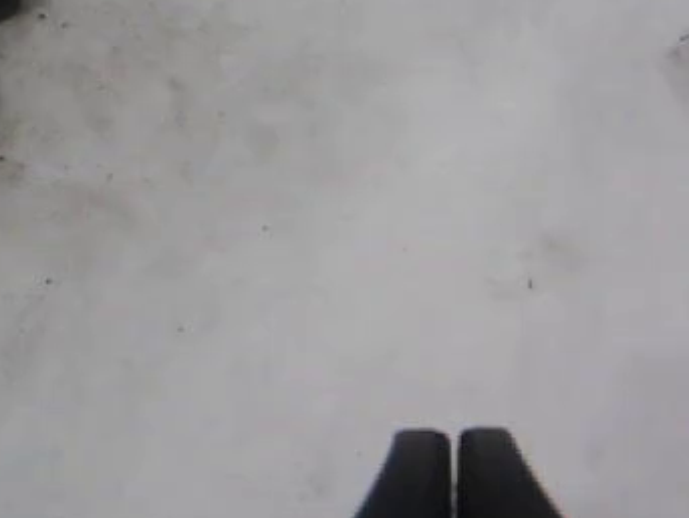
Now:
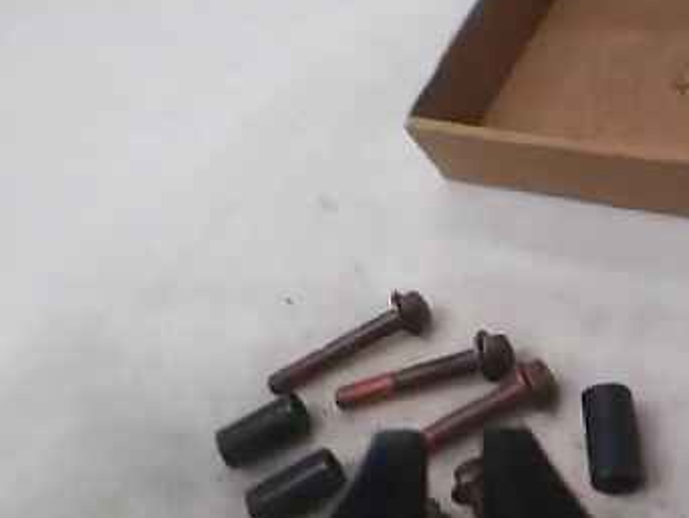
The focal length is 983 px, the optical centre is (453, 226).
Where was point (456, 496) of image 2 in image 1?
out of view
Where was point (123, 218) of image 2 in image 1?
out of view
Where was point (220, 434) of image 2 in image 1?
out of view
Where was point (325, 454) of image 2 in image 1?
out of view
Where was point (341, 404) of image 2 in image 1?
out of view
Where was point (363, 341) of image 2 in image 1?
out of view
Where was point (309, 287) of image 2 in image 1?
out of view
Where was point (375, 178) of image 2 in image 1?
out of view
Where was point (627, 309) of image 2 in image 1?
out of view
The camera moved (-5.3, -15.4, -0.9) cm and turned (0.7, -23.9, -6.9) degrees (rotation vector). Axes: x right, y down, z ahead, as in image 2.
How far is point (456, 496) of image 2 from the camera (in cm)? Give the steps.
Same point in image 1: out of view, so can't triangulate
Depth by eye ≈ 34.3 cm
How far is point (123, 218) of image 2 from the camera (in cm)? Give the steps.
Same point in image 1: out of view, so can't triangulate
Depth by eye ≈ 53.4 cm
